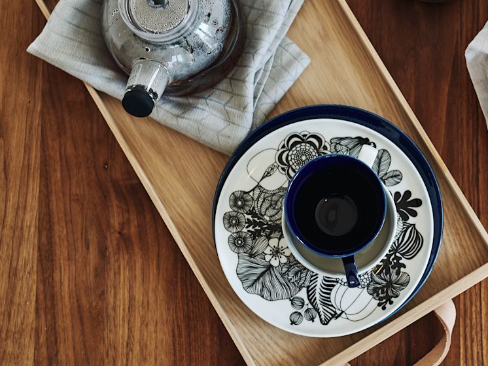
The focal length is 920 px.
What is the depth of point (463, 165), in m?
0.89
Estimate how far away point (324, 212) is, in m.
0.76
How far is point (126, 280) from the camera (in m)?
0.88
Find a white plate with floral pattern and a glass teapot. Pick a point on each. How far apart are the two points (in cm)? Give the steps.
White plate with floral pattern: pixel (266, 240), depth ~ 79.2 cm
Glass teapot: pixel (172, 18), depth ~ 71.3 cm
Gap across the image ~ 19.3 cm
Depth gap = 79.2 - 71.3 = 7.9 cm
Total distance = sqrt(gap across the image**2 + depth gap**2) = sqrt(19.3**2 + 7.9**2) = 20.9 cm
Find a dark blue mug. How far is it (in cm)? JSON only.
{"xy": [337, 206], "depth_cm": 75.9}
